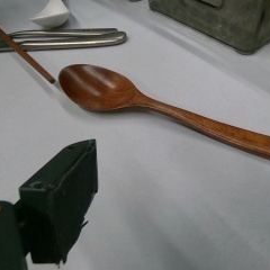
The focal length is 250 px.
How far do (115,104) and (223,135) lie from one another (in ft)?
0.262

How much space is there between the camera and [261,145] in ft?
0.476

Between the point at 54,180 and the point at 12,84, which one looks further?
the point at 12,84

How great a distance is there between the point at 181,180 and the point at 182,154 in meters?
0.019

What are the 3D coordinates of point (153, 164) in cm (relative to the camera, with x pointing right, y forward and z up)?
(1.2, 15.6, -1.9)

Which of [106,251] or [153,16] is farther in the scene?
[153,16]

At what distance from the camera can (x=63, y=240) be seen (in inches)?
2.81

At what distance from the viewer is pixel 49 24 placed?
0.278 metres

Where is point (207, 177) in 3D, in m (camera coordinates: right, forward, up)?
(0.044, 0.143, -0.025)

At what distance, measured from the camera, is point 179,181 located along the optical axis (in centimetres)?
14.5

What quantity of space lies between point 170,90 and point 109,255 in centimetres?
12.8

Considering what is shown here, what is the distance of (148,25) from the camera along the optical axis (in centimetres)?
27.0

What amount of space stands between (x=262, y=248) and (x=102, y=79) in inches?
6.03

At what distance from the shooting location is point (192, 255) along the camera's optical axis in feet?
0.389

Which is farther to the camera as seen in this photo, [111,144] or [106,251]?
[111,144]

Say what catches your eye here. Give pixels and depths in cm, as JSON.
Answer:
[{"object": "wooden spoon", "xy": [150, 104], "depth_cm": 17.5}]

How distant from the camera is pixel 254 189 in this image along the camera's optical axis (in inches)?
5.24

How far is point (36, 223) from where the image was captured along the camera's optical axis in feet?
0.221
